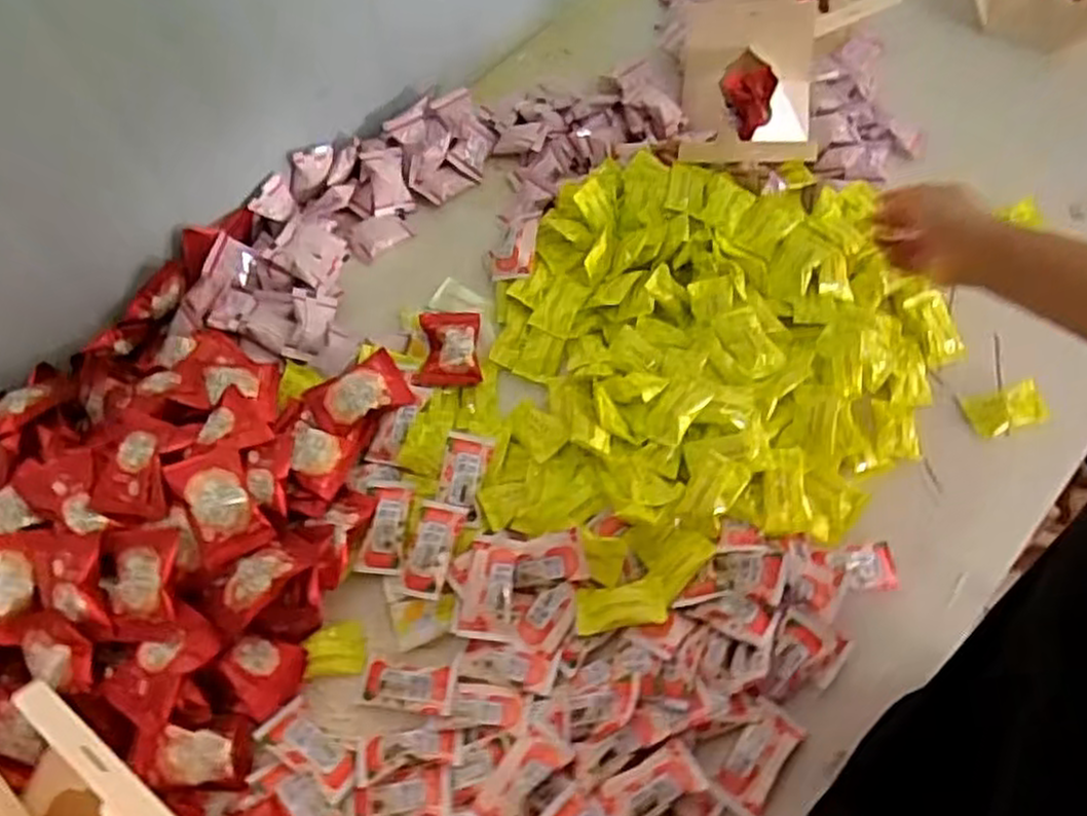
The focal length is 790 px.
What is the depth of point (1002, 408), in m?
0.659
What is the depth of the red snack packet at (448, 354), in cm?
69.5
